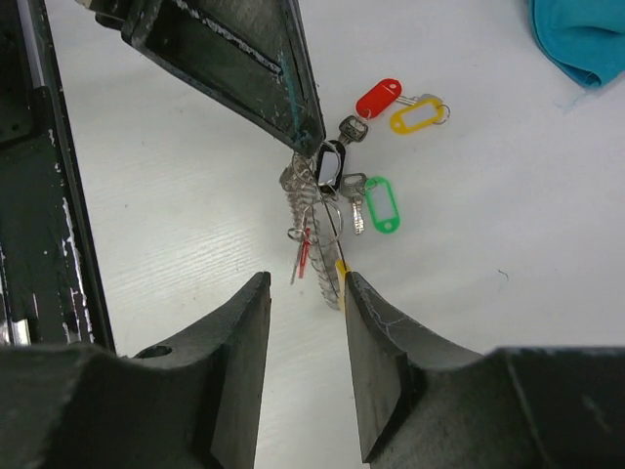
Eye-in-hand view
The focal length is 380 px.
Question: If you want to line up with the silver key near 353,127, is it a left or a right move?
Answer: Right

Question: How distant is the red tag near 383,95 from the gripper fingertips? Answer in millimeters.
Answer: About 241 mm

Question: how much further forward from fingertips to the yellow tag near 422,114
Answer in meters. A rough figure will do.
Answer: About 0.21 m

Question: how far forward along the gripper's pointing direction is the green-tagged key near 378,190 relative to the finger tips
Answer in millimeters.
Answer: About 147 mm

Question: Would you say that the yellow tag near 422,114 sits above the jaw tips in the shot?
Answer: Yep

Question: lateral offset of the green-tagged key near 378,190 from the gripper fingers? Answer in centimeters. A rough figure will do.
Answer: Right 6 cm

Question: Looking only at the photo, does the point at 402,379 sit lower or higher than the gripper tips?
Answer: Lower

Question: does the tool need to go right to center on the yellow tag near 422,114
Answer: Yep

